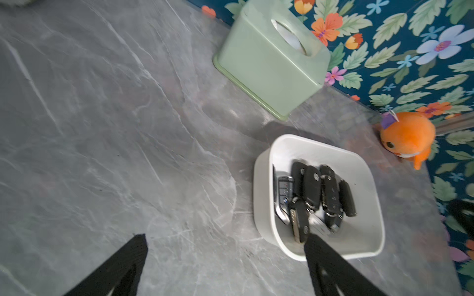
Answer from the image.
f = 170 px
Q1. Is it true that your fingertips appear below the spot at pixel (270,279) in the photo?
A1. no

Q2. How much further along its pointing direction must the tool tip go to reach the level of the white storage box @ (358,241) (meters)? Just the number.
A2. 0.131

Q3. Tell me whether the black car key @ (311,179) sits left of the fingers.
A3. no

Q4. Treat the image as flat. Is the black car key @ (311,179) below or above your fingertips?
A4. above

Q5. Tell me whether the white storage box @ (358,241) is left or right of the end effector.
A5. right

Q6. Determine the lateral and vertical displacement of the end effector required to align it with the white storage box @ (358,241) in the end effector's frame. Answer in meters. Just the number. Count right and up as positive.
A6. [0.230, -0.183]

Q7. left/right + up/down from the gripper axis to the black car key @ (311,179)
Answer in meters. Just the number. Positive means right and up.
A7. [0.150, -0.093]

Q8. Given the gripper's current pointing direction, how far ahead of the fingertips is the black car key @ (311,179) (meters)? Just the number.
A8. 0.182

